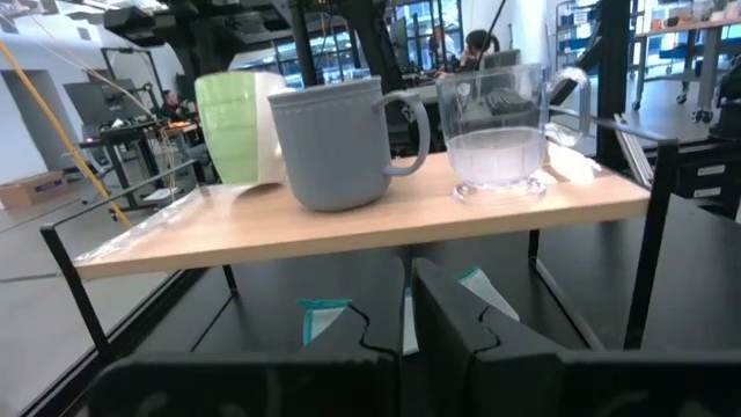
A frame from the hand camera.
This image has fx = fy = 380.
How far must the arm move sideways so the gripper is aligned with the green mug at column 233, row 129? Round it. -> Left 13 centimeters.
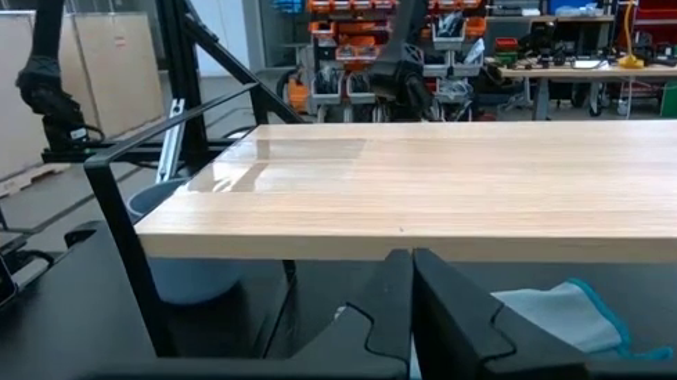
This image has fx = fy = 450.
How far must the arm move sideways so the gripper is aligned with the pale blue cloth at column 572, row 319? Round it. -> Right 15 centimeters.
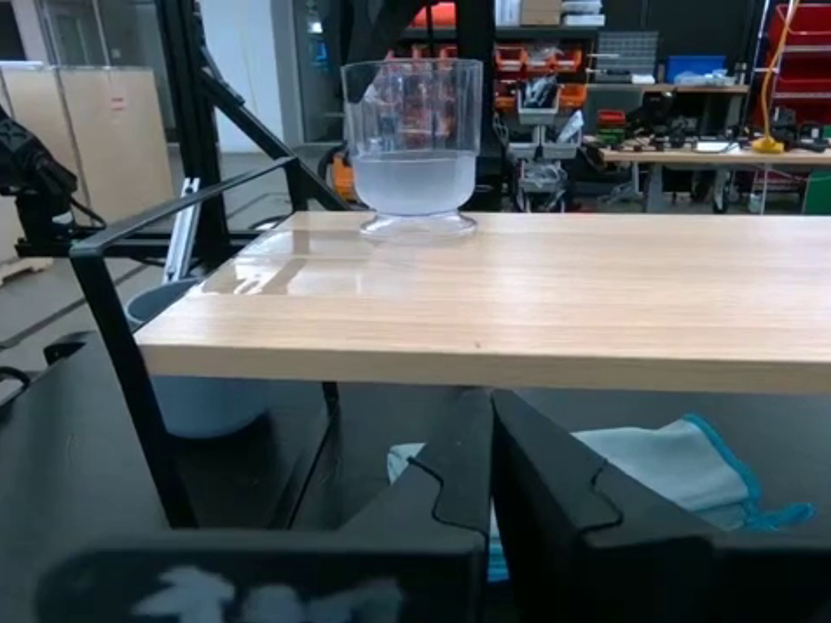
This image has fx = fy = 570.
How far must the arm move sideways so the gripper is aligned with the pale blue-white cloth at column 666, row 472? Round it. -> Right 13 centimeters.
